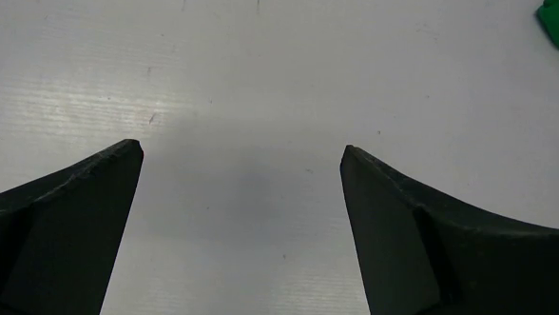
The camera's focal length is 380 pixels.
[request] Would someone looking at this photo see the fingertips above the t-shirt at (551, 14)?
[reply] Nope
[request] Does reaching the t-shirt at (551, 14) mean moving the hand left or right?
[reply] Right
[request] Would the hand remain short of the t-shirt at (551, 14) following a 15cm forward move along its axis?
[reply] Yep
